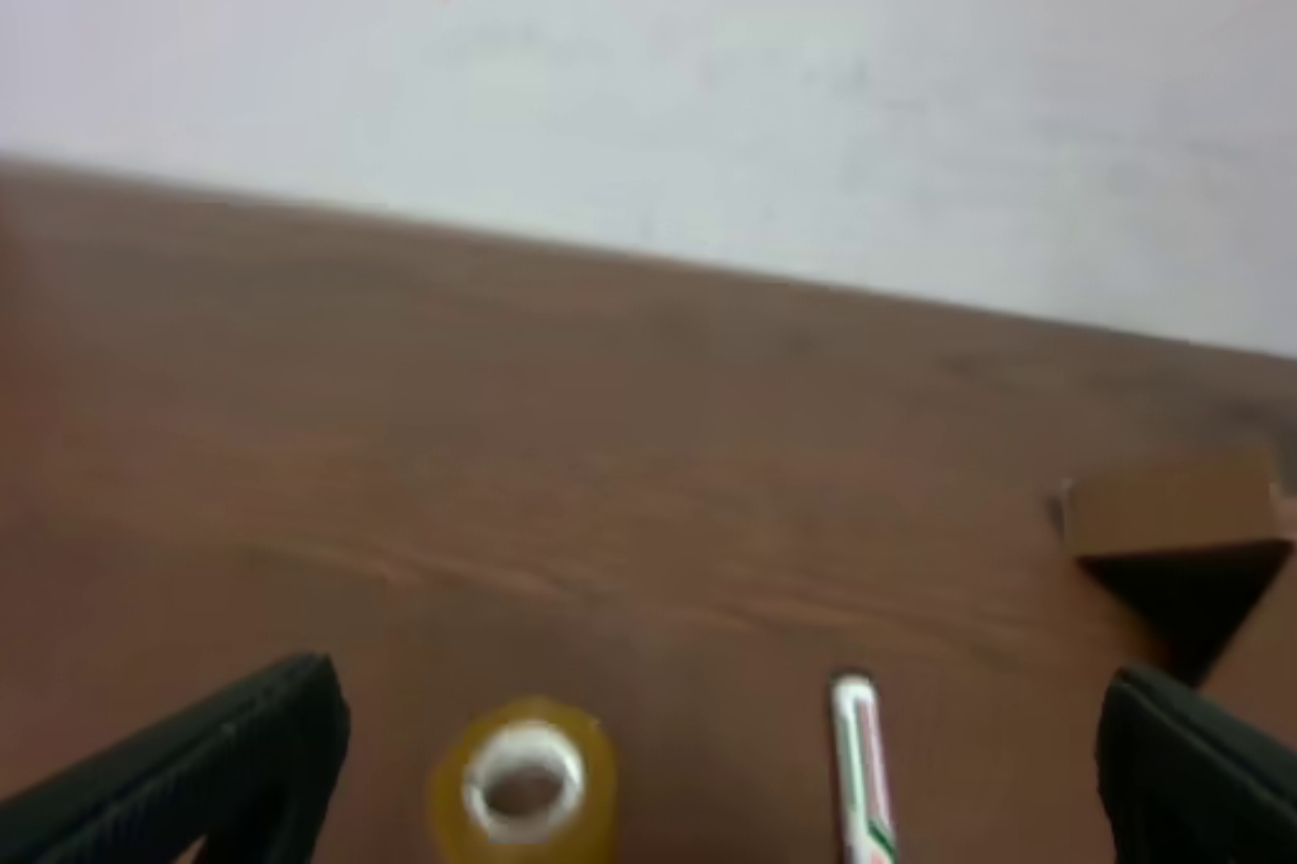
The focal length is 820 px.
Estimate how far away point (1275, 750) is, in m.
0.07
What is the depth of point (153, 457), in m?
0.36
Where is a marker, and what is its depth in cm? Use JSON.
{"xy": [855, 704], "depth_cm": 27.8}
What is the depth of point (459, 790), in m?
0.23
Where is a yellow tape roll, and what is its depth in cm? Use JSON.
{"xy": [522, 777], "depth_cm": 25.4}
